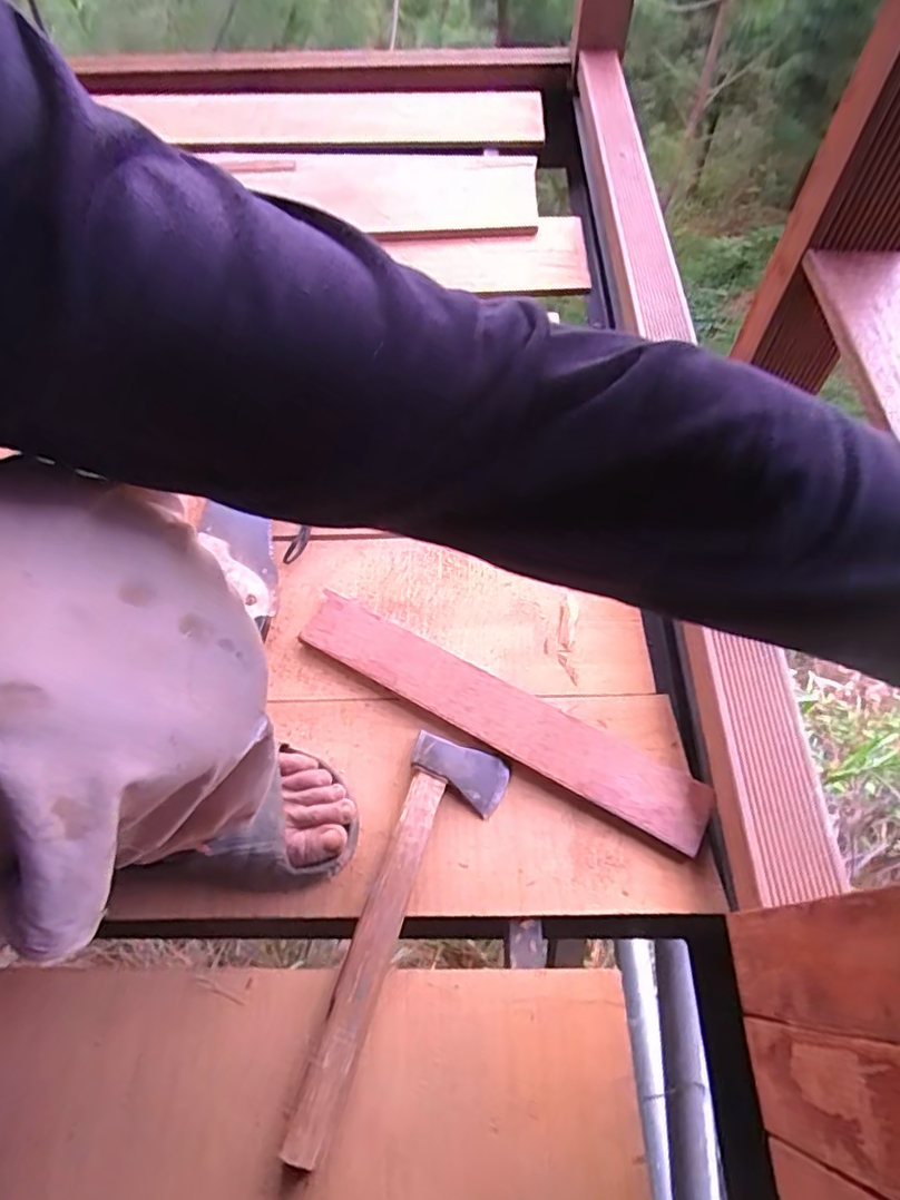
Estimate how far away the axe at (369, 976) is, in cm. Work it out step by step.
Edges: (456, 742), (311, 1173)
Real span ≈ 36.0 cm
Apparent span = √((456 − 311)² + (1173 − 742)²) = 455 px
Focal length ≈ 630 px
Distance from the camera = focal length × real span ÷ apparent span = 630 × 36.0 ÷ 455 = 49.8 cm
